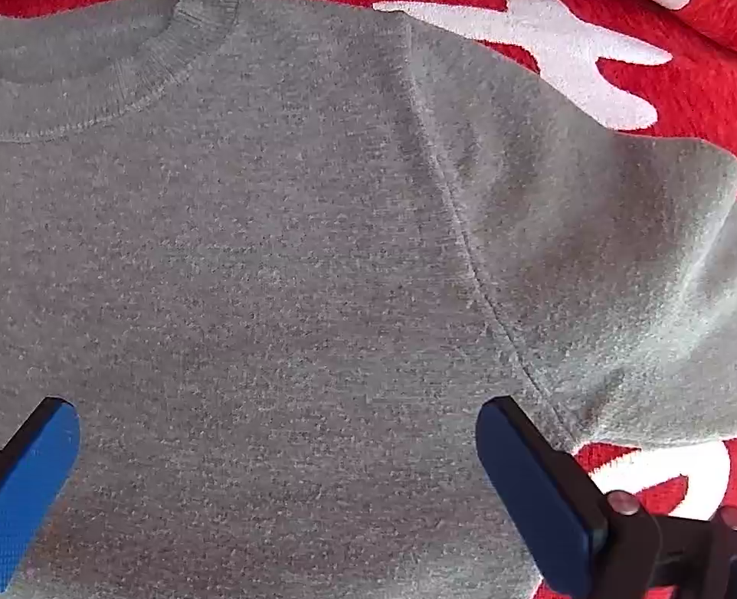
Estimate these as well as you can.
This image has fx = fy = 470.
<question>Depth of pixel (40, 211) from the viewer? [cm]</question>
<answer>15 centimeters</answer>
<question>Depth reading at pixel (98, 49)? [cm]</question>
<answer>17 centimeters</answer>
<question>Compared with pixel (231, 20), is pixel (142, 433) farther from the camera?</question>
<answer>no</answer>
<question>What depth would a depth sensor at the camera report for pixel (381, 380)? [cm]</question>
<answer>16 centimeters</answer>
